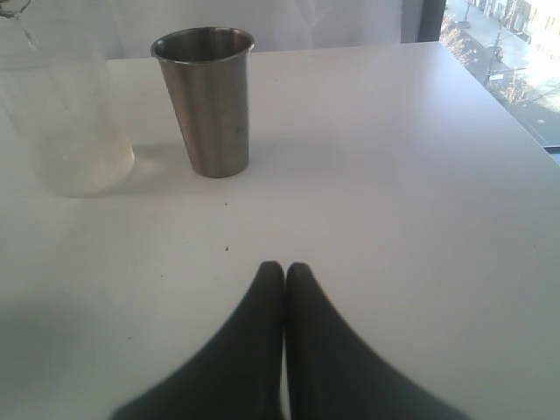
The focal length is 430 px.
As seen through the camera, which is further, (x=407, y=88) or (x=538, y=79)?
(x=538, y=79)

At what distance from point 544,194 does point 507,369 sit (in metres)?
0.192

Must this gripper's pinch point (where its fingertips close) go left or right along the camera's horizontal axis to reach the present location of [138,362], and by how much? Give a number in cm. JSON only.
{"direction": "left", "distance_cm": 8.9}

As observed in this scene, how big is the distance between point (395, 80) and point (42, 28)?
17.18 inches

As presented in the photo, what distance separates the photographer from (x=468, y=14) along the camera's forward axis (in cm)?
200.2

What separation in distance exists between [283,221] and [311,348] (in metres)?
0.295

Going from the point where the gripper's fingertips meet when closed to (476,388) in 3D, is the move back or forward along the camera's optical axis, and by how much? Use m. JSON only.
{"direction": "forward", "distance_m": 0.126}

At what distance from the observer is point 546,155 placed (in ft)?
1.420

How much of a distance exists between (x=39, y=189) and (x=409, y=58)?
1.763 feet

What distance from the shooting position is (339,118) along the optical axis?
0.520 meters

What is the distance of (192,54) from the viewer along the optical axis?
41.5 cm

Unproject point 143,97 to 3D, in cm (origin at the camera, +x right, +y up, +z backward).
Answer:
(-19.0, 12.9, -60.4)

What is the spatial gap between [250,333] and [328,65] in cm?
63.1

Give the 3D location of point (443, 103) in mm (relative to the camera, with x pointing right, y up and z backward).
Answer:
(203, 107, -538)

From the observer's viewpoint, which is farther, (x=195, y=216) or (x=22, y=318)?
(x=195, y=216)

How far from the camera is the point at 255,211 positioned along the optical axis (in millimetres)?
386

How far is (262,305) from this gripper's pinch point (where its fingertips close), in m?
0.031

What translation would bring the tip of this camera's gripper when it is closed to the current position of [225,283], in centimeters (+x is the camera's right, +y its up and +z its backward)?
(-4.1, -3.6, -19.8)

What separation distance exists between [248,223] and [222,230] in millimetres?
23

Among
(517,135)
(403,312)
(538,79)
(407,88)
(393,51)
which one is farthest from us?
(538,79)

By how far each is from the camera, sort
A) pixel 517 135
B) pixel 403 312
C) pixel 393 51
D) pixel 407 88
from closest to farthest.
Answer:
pixel 403 312 → pixel 517 135 → pixel 407 88 → pixel 393 51

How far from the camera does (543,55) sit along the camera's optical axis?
1696mm

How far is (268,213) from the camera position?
381 millimetres

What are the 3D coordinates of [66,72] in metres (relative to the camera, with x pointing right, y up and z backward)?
(-0.173, 0.096, -0.356)

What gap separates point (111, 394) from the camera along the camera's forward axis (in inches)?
10.05

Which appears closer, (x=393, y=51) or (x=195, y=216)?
(x=195, y=216)

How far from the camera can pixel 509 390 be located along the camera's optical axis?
0.244m
